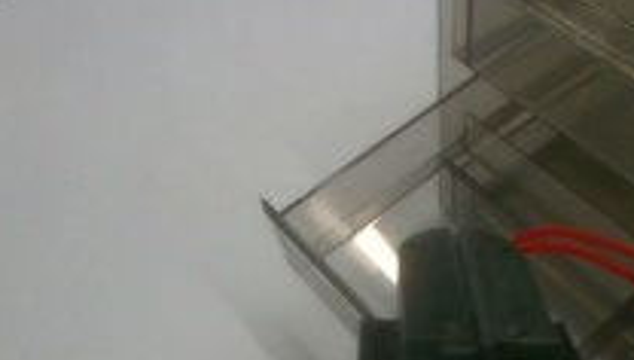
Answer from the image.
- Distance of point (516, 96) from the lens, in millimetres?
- 172 millimetres.
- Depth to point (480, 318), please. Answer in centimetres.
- 8.0 centimetres.
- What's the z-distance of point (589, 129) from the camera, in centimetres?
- 15.4 centimetres.
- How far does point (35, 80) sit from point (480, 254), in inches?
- 11.0 inches.
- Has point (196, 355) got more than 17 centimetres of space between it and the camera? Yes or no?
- Yes.
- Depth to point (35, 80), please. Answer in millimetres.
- 324 millimetres.
